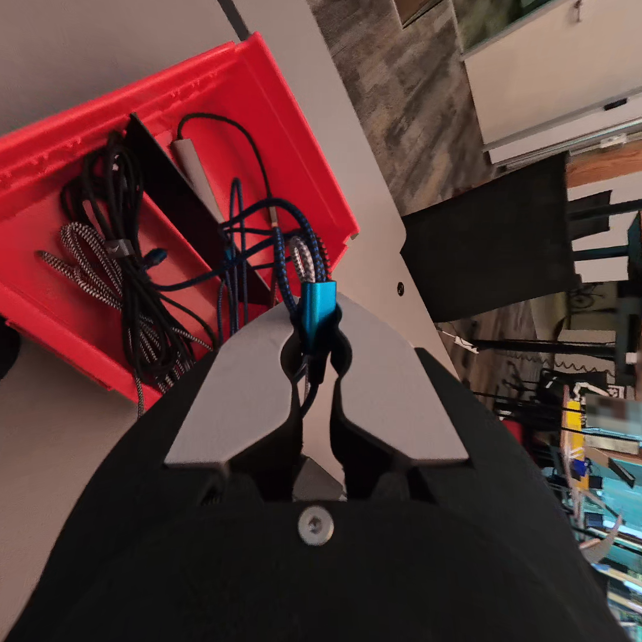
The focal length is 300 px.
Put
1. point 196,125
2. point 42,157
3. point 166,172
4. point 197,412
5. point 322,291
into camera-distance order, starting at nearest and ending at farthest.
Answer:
point 197,412 → point 322,291 → point 42,157 → point 166,172 → point 196,125

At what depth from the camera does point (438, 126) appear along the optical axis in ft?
8.401

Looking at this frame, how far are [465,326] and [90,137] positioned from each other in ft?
10.969

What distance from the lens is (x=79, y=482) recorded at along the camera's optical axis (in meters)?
0.260

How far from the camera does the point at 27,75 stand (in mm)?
231

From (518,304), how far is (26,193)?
18.978 ft

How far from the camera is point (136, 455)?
0.215 feet

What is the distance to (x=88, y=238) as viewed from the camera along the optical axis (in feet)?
0.790

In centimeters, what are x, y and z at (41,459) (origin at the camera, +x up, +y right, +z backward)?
(-11.1, -22.5, -24.2)

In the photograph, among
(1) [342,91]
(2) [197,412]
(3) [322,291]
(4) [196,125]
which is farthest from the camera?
(1) [342,91]

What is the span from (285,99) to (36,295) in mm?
281

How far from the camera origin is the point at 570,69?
2.750 metres

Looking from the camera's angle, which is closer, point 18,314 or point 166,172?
point 18,314

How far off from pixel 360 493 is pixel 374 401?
53.6 cm

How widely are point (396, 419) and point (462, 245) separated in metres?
0.856

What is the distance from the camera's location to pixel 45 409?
24.4 centimetres

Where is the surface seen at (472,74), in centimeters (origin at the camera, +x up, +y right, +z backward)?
(255.4, 157.9, -306.7)

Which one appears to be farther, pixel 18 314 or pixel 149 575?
pixel 18 314

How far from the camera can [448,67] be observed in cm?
275.7

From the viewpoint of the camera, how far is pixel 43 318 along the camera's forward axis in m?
0.204

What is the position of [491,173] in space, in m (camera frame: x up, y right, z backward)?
(1.862, 2.160, -3.756)

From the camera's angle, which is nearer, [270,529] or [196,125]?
[270,529]

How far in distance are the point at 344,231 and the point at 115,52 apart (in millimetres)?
277
